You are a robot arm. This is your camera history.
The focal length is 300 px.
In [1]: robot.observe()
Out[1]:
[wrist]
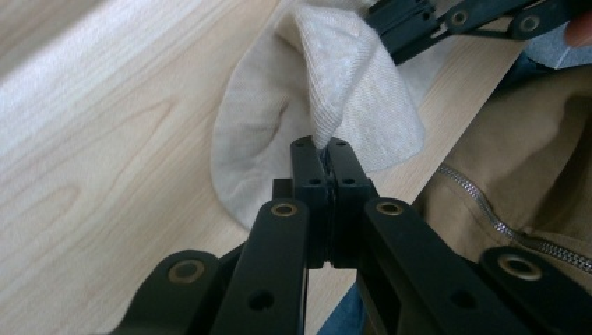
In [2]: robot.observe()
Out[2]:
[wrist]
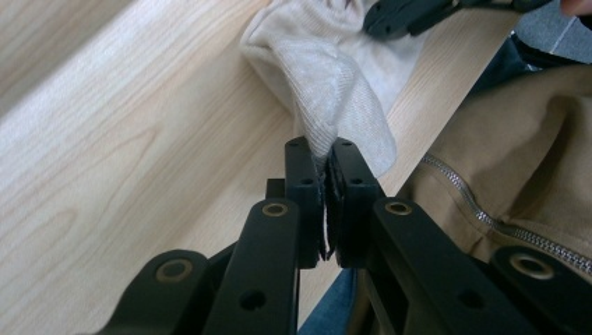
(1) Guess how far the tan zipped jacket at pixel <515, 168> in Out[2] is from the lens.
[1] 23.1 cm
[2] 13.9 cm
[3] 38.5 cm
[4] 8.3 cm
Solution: [1] 23.1 cm
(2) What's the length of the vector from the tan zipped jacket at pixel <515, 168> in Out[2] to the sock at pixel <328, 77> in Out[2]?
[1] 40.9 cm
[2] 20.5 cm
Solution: [2] 20.5 cm
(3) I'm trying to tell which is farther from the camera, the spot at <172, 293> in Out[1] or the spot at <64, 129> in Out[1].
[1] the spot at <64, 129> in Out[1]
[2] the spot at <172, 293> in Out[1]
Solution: [1] the spot at <64, 129> in Out[1]
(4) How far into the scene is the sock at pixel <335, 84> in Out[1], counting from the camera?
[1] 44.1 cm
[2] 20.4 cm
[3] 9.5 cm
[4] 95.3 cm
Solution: [3] 9.5 cm
